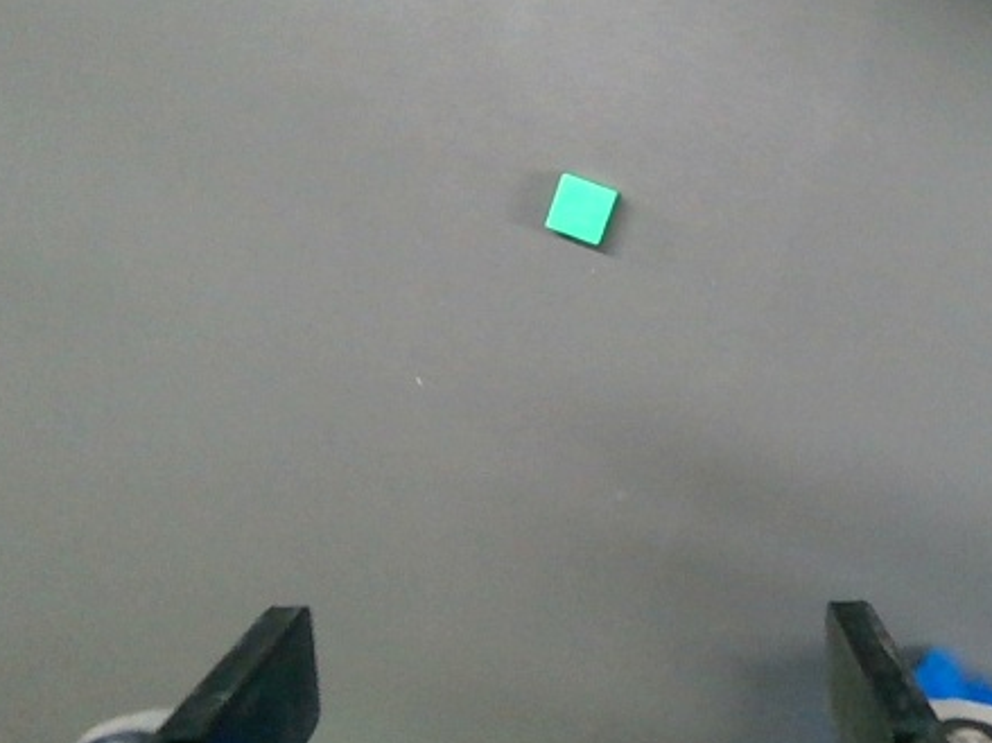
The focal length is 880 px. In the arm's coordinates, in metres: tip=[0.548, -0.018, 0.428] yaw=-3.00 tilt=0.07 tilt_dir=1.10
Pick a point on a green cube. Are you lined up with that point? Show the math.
Green cube: at (584, 206)
Spot straight below the gripper: (641, 327)
Gap right in the image ≈ -0.033 m
Gap up in the image ≈ 0.080 m
Image right, in the arm's axes = (cos(yaw), sin(yaw)) = (cos(-3.00), sin(-3.00)) = (-0.990, -0.141)
Image up, in the arm's axes = (-sin(yaw), cos(yaw)) = (0.141, -0.990)
Move = gap right · image right + gap up · image up = -0.033 · (-0.990, -0.141) + 0.080 · (0.141, -0.990) = (0.044, -0.075) m
Goal = tip + move = (0.548, -0.018) + (0.044, -0.075) = (0.592, -0.093) m
Distance to move = √(0.044² + (-0.075)²) = 0.087 m
Lined up (within 0.02 m)? 0.087 ≥ 0.02, so no
